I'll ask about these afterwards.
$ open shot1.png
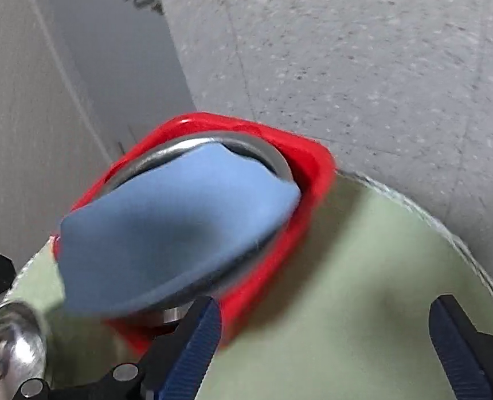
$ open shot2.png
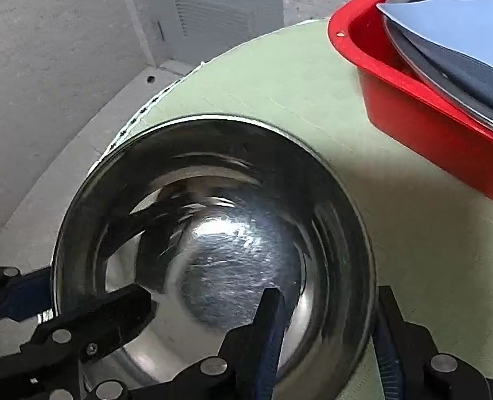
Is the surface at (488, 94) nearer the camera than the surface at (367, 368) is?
yes
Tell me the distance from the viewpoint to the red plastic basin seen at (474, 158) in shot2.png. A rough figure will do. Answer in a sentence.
Its depth is about 7 in.
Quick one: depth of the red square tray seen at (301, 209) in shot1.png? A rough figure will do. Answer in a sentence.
That's 10 in.
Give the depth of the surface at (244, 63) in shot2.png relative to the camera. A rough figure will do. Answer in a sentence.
I'd estimate 12 in.
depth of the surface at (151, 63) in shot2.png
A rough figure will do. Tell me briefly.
Around 73 in.
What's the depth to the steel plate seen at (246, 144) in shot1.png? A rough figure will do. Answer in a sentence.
The steel plate seen at (246, 144) in shot1.png sits about 12 in away.
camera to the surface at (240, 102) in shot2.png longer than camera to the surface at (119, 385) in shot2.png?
yes
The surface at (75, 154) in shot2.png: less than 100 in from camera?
yes
